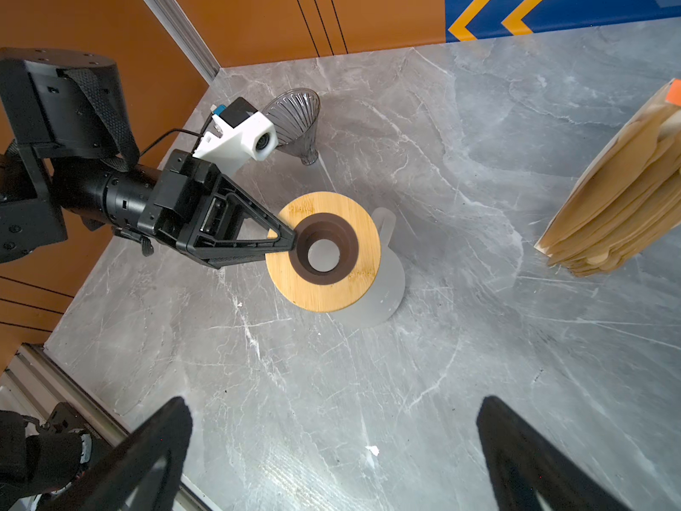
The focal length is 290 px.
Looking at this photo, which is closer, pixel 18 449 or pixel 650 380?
pixel 650 380

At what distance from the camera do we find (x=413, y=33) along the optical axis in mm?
523

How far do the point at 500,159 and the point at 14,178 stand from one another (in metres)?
0.479

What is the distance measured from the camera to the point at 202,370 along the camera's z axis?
39.9 centimetres

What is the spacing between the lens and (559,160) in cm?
34.3

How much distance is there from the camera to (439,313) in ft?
1.059

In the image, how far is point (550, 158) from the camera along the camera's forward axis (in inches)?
13.70

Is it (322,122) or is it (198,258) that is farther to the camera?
(322,122)

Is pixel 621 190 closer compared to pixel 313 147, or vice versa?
pixel 621 190

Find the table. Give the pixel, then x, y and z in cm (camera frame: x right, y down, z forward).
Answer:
(424, 398), at (8.6, 13.6, 29.6)

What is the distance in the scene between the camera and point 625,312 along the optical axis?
0.268 metres

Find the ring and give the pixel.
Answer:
(336, 287)

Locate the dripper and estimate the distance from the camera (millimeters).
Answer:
(293,115), 459 millimeters

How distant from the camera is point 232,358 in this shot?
0.390m

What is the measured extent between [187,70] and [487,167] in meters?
0.764

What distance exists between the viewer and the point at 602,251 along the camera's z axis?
0.258 meters

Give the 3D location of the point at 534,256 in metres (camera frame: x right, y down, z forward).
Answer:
(0.209, 0.001, 0.312)

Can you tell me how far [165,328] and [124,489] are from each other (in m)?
0.453

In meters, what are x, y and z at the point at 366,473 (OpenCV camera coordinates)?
(0.026, 0.201, 0.289)

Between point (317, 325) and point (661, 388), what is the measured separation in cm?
32.0
